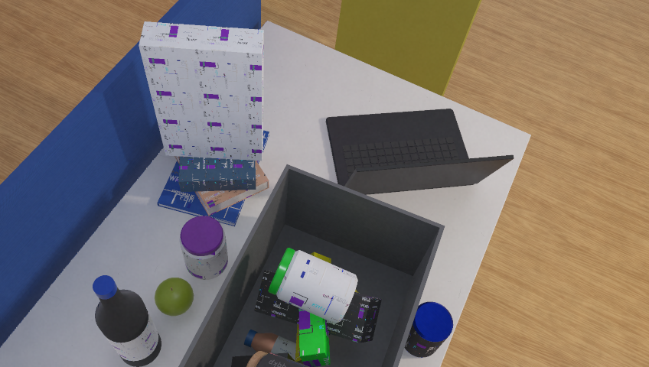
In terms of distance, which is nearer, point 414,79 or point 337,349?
point 337,349

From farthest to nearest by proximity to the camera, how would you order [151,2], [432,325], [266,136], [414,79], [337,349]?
[151,2] → [414,79] → [266,136] → [337,349] → [432,325]

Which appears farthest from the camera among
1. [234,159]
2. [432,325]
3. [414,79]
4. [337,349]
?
[414,79]

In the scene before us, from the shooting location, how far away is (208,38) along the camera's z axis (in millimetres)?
972

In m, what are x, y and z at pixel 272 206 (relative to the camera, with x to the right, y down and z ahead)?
(-0.091, 0.040, 1.059)

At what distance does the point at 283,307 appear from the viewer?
3.479ft

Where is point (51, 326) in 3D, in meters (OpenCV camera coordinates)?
(-0.504, 0.265, 1.106)

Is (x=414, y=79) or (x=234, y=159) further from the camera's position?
(x=414, y=79)

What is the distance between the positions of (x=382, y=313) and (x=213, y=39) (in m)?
0.605

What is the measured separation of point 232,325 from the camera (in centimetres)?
111.6

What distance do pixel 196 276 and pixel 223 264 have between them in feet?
0.191

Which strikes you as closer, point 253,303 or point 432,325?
point 432,325

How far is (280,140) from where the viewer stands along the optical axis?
53.93 inches

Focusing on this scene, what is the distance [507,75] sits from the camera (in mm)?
2657

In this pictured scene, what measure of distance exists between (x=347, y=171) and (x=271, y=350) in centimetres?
43.9

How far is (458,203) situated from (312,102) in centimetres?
41.9

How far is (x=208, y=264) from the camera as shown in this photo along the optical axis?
3.661ft

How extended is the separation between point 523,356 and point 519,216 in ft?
1.769

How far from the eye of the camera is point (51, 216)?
109.4cm

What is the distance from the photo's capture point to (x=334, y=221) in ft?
3.812

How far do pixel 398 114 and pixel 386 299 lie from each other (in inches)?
18.25

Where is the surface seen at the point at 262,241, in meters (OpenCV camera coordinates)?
(-0.113, 0.107, 1.096)

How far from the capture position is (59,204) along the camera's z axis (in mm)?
1100
